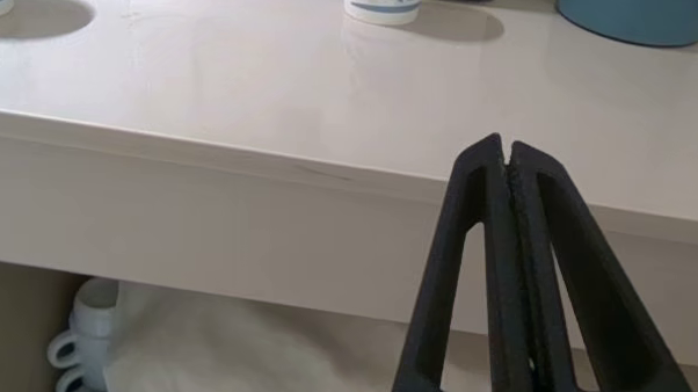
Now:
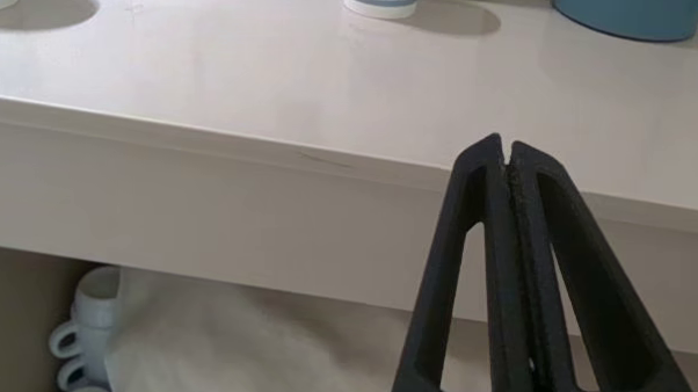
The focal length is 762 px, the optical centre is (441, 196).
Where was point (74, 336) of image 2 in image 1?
[73, 346]
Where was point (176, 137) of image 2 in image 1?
[172, 149]
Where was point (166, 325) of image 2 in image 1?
[165, 334]
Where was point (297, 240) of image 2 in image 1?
[296, 253]
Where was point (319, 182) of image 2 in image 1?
[318, 195]
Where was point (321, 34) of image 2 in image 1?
[321, 41]
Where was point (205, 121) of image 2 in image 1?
[201, 132]
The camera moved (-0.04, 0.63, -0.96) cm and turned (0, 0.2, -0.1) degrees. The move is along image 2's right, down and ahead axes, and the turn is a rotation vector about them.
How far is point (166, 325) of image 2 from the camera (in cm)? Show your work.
In image 1: (165, 334)
Lens distortion: small
With the camera's turn undone = (165, 334) rotated by (0, -0.2, 0.1) degrees = (162, 334)
Disparity in y = 334 - 325 = 9 px, too small to triangulate
Estimated depth ≈ 68.9 cm
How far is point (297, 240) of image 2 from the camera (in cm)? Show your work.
In image 1: (296, 253)
Lens distortion: small
With the camera's turn undone = (296, 253) rotated by (0, -0.2, 0.1) degrees = (293, 253)
Disparity in y = 253 - 240 = 13 px
Pixels from centre = 253 - 196 = 57 px
Depth = (focal length · move down - pixels from centre · move ahead) / disparity = (762 · 0.63 - 57 · (-0.96)) / 13 = (480.06 - (-54.72)) / 13 = 534.78 / 13 = 41.1 cm
